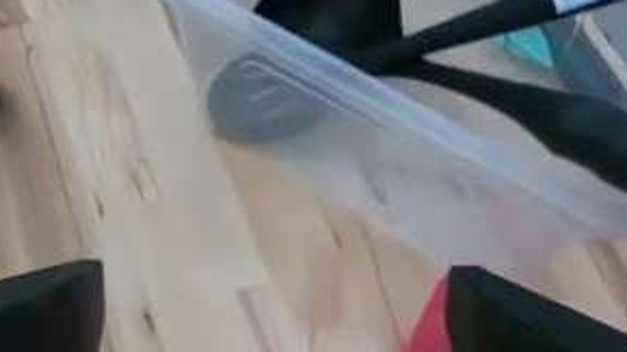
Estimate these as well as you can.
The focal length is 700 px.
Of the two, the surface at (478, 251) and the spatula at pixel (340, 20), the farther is the spatula at pixel (340, 20).
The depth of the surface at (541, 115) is 30.8 cm.
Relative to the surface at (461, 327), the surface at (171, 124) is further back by 34.0 cm.
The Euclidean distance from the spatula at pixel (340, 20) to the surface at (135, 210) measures 17.8 cm.
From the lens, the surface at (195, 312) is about 39.1 cm away.
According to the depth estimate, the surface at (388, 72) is 41.0 cm from the camera.
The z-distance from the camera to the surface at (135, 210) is 41.6 cm.
